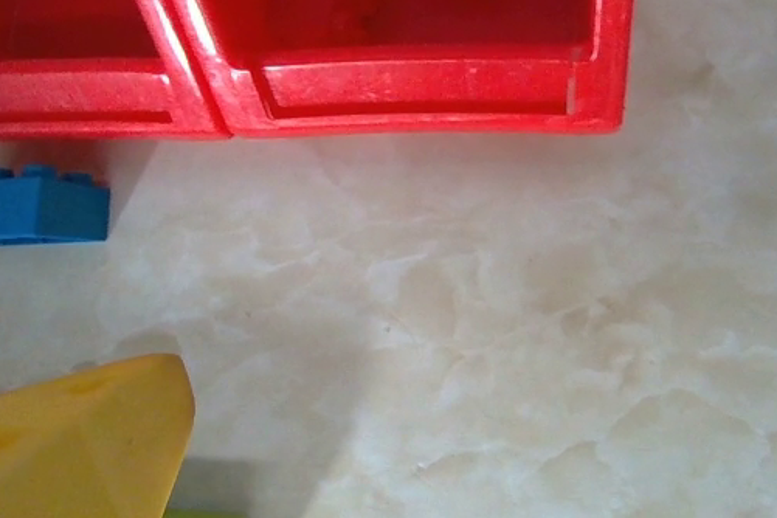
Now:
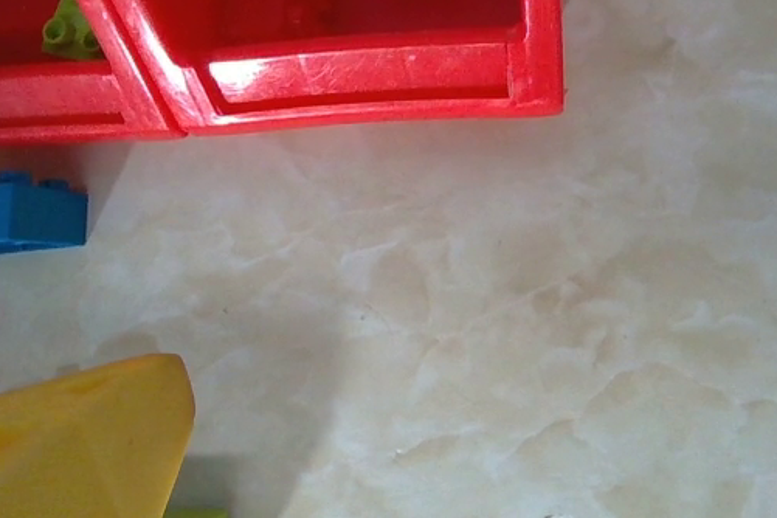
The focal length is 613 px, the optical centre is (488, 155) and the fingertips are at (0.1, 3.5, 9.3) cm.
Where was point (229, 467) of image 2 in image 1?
[248, 472]
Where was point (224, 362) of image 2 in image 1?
[245, 366]
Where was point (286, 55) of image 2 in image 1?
[345, 61]
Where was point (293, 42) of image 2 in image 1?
[353, 49]
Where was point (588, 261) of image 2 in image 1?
[618, 284]
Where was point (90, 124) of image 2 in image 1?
[134, 122]
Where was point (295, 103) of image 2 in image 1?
[349, 110]
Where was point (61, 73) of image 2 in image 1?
[109, 70]
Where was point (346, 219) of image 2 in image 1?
[375, 228]
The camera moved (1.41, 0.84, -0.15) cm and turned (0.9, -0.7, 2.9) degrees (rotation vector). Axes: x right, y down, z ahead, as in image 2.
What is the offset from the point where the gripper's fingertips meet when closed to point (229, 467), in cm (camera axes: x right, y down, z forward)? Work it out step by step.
Same point in image 1: (248, 472)
Lens distortion: small
Without the rotation = (248, 472) rotated by (-0.9, 0.7, -2.9) degrees = (271, 494)
Disparity in x = 271 - 229 = 42 px
Pixels from centre = 271 - 488 = -217 px
Depth = (focal length · move right - pixels from centre · move ahead) / disparity = (613 · 1.41 - (-217) · (-0.15)) / 42 = (864.33 - 32.55) / 42 = 831.78 / 42 = 19.8 cm
Right of the camera ≈ -8.5 cm
Down from the camera ≈ 10.2 cm
From the fingertips = (right, down, depth) - fingertips = (-8.5, 10.2, 19.8) - (0.1, 3.5, 9.3) = (-8.6, 6.7, 10.5) cm
Between the fingers? no
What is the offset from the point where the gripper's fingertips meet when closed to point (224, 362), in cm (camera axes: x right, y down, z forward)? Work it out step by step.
Same point in image 1: (245, 366)
Lens distortion: small
Without the rotation = (245, 366) rotated by (-0.9, 0.7, -2.9) degrees = (263, 388)
Disparity in x = 263 - 224 = 39 px
Pixels from centre = 263 - 488 = -225 px
Depth = (focal length · move right - pixels from centre · move ahead) / disparity = (613 · 1.41 - (-225) · (-0.15)) / 39 = (864.33 - 33.75) / 39 = 830.58 / 39 = 21.3 cm
Right of the camera ≈ -9.3 cm
Down from the camera ≈ 7.3 cm
From the fingertips = (right, down, depth) - fingertips = (-9.3, 7.3, 21.3) - (0.1, 3.5, 9.3) = (-9.4, 3.8, 12.0) cm
Between the fingers? no
